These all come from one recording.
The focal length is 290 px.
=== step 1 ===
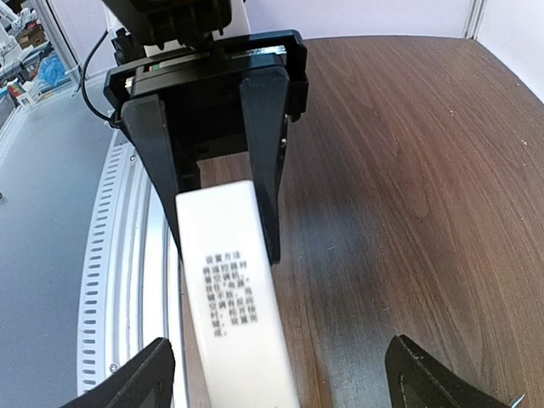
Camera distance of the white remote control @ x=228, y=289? 8.6cm
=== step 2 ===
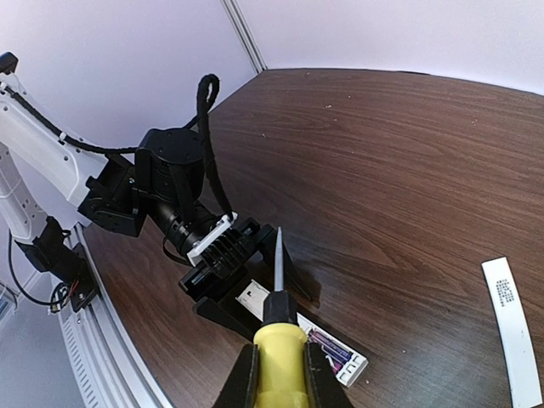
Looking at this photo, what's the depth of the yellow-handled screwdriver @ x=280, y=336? 8.7cm
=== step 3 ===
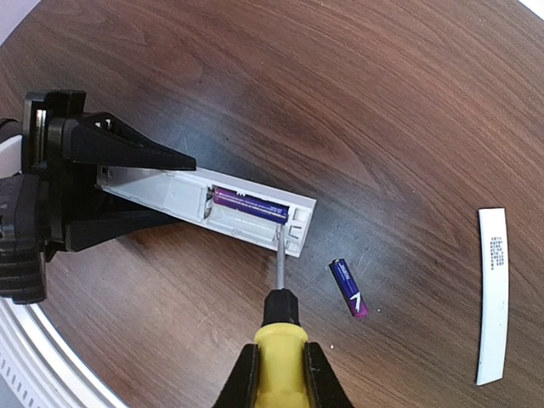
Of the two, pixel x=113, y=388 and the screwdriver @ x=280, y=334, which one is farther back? Pixel x=113, y=388
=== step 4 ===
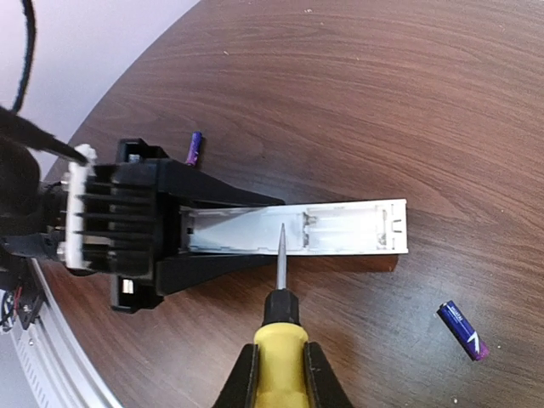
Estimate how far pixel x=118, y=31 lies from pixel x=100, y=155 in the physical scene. 33.9cm
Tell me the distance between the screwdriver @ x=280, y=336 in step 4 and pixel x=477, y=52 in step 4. 33.3cm
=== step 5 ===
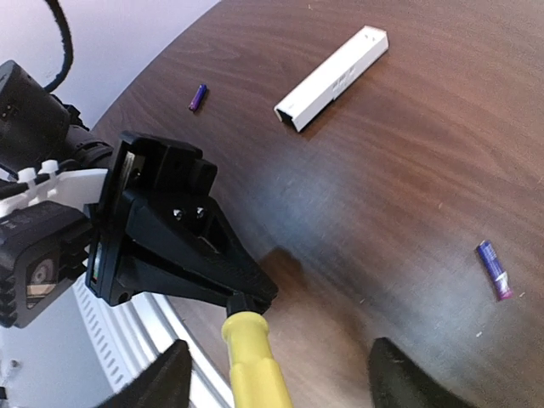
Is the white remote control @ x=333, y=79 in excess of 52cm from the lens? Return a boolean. False
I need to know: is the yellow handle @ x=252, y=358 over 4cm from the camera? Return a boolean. True
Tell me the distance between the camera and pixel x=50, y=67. 41.6cm
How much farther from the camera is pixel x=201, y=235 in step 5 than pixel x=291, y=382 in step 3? 10.1cm
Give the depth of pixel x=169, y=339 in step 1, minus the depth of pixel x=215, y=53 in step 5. -17.2cm
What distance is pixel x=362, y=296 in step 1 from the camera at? 25.1cm
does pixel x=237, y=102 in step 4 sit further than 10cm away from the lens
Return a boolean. True
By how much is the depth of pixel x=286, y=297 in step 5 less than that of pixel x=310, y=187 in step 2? 19.5cm
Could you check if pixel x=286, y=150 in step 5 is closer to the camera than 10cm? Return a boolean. False
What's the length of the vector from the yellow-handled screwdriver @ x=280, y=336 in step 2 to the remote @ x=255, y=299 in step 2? 21.1cm
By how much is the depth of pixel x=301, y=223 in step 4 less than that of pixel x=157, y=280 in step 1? 11.1cm
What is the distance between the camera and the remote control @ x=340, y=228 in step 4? 16.0cm
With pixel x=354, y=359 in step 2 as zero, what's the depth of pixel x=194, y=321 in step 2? 10.9cm
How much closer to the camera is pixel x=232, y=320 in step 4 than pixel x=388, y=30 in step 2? 33.5cm
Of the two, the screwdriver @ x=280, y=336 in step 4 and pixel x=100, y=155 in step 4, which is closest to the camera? The screwdriver @ x=280, y=336 in step 4
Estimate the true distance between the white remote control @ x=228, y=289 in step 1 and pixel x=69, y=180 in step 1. 41.8cm
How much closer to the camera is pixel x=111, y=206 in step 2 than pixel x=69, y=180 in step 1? 9.2cm
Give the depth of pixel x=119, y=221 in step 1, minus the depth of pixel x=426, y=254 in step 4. 14.5cm
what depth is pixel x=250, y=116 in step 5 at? 31.2cm
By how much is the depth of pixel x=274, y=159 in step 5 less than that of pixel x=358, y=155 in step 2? 14.2cm
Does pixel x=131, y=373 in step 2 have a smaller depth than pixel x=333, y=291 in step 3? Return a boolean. False
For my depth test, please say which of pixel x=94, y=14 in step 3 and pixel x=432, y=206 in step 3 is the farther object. Pixel x=94, y=14 in step 3
